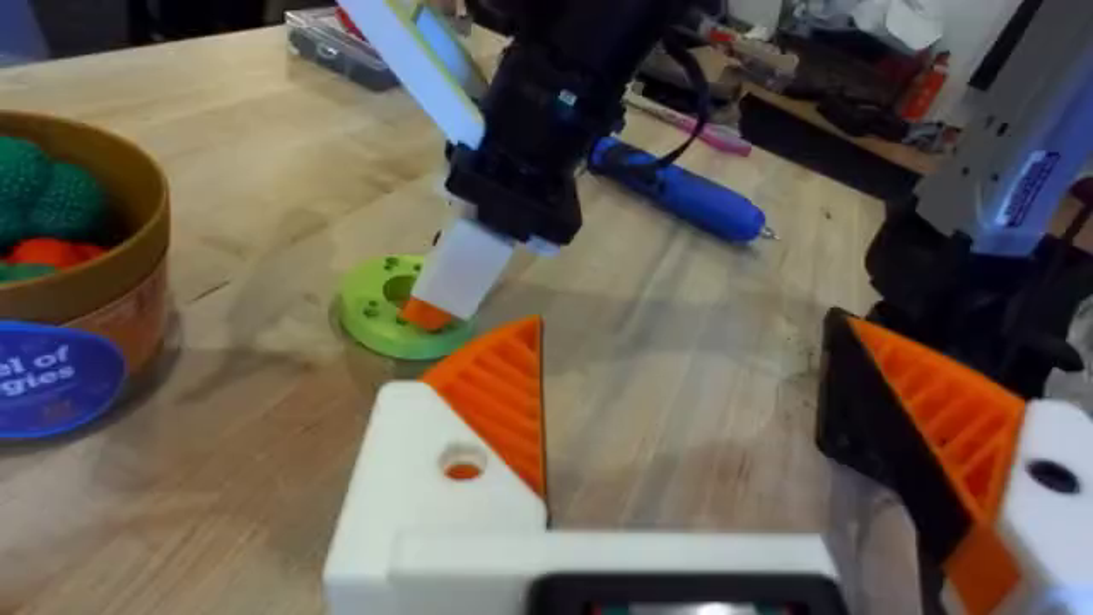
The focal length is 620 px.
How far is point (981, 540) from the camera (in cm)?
10.3
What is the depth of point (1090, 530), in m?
0.096
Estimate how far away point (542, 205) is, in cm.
28.1
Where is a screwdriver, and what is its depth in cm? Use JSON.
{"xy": [692, 197], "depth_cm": 62.3}
